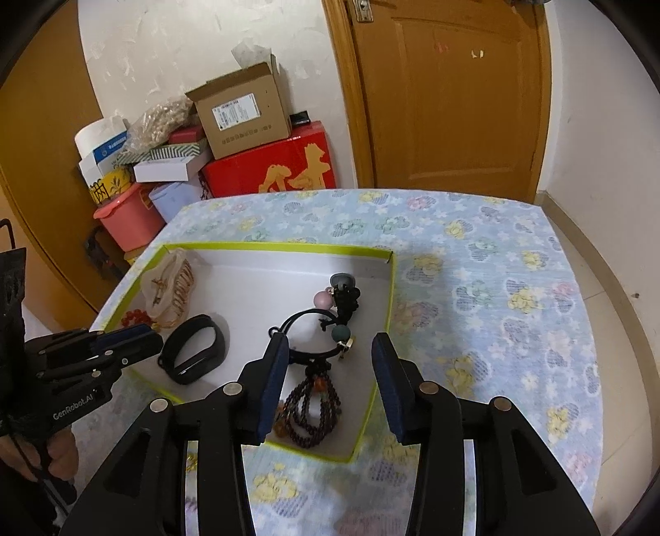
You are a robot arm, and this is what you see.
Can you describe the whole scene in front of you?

A table with a pale blue patterned cloth holds a shallow white box with a bright green rim, with bands and beaded accessories inside. Behind it, boxes and plastic containers are piled near a pale wall, and a closed brown door stands further back. Two black gripper fingers are in the foreground, and a person's hand shows at the lower left.

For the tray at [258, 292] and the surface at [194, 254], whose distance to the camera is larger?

That would be the surface at [194, 254].

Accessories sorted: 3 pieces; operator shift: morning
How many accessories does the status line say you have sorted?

The status line says 3 pieces have been sorted.

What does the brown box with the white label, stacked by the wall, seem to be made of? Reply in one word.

Cardboard

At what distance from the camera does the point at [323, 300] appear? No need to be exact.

Roughly 19cm.

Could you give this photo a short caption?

A black robotic gripper reaches toward a shallow box of bracelets and hair ties on a patterned tablecloth.

